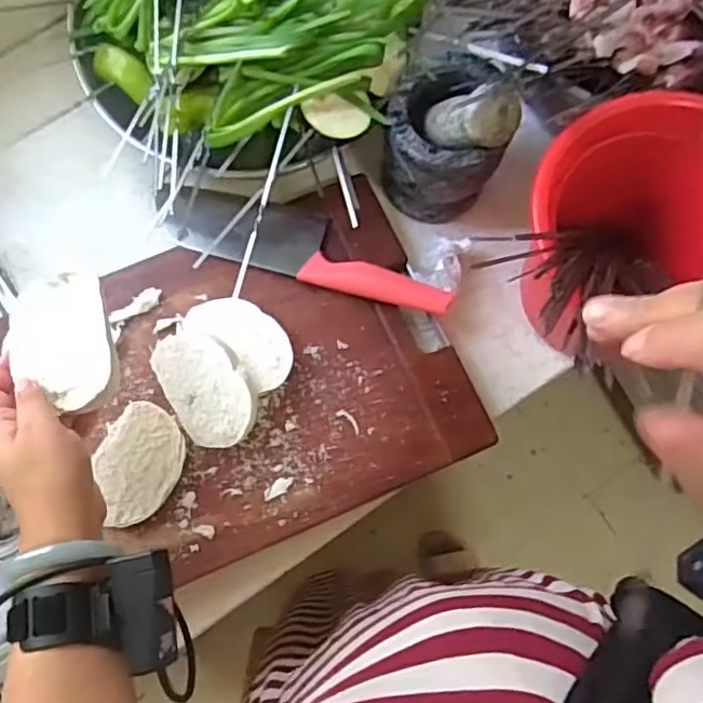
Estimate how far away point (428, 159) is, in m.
0.544
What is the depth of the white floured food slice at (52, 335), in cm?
47.6
